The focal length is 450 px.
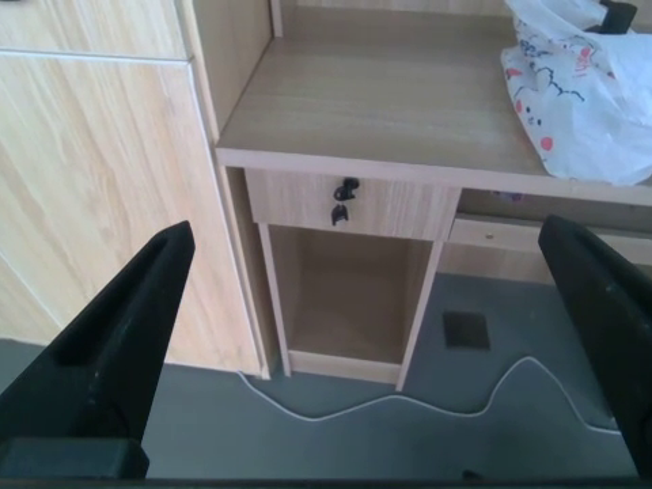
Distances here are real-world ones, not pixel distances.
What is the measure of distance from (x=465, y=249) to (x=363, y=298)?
29.9 centimetres

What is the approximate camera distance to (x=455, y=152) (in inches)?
20.42

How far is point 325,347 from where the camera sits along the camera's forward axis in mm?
935

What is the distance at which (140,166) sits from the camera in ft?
1.796

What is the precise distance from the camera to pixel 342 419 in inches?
37.47

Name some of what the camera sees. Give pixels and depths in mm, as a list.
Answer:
- bag [596, 95]: 438 mm

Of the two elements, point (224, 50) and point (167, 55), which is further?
point (224, 50)

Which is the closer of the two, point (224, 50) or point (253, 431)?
point (224, 50)

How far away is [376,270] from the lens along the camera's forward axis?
3.450 feet

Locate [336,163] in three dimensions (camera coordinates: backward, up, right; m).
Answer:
(-0.509, 0.091, 0.010)

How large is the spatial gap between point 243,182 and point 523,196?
0.373 m

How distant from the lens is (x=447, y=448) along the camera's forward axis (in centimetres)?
91.3

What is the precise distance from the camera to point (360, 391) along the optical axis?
3.239 feet

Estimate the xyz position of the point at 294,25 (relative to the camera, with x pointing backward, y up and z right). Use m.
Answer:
(-0.733, 0.356, -0.054)

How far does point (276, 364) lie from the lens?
100.5 centimetres

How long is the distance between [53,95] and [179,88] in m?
0.147

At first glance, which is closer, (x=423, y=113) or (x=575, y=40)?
(x=575, y=40)

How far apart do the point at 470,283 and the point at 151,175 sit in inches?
33.75
